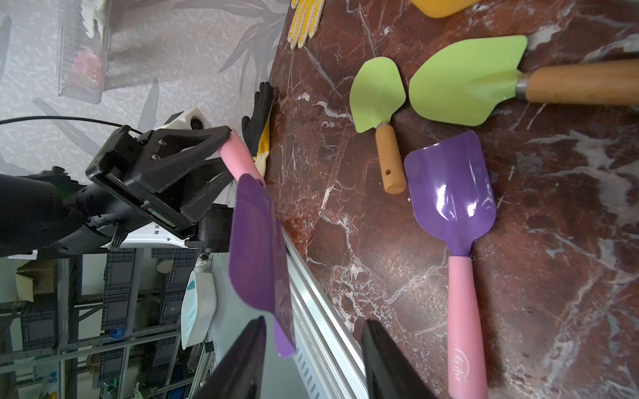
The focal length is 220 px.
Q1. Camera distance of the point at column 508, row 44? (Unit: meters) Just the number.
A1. 0.19

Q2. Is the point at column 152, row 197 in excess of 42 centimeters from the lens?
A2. Nope

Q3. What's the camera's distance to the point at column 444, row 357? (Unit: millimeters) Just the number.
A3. 209

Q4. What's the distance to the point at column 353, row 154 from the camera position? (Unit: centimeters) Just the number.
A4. 33

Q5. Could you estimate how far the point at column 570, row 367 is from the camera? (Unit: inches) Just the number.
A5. 6

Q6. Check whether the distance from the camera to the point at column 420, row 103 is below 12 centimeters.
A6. Nope

